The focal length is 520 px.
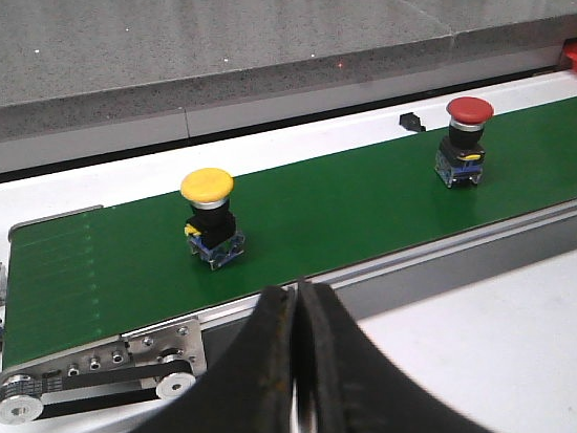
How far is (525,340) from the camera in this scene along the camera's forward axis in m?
0.429

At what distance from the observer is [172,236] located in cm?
43.6

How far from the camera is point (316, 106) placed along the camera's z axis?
27.99 inches

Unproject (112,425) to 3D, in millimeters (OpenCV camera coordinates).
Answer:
(-128, 152, 386)

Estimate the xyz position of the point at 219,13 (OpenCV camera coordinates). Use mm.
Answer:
(-105, -311, 788)

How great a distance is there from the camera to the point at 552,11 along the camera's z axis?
744 mm

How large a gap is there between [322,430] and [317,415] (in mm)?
14

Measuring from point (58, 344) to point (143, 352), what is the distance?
5.5 cm

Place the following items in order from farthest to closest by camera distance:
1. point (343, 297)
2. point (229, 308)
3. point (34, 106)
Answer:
point (34, 106)
point (343, 297)
point (229, 308)

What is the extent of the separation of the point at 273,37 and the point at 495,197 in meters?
0.395

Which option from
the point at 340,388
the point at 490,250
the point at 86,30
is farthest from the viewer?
the point at 86,30

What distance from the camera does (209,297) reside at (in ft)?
1.255

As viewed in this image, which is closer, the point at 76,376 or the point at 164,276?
the point at 76,376

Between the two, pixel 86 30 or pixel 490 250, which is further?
pixel 86 30

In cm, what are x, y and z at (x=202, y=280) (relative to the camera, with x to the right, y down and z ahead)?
(-6.5, 4.9, 39.6)

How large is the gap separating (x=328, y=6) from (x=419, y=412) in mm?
809

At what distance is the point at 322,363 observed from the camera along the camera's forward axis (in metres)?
0.080

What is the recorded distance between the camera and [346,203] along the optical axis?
46.1 centimetres

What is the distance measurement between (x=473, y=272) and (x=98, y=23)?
2.077ft

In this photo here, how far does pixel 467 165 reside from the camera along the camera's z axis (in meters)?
0.455

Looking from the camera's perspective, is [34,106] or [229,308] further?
[34,106]

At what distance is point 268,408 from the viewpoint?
66mm

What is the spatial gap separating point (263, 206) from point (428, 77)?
1.330 feet
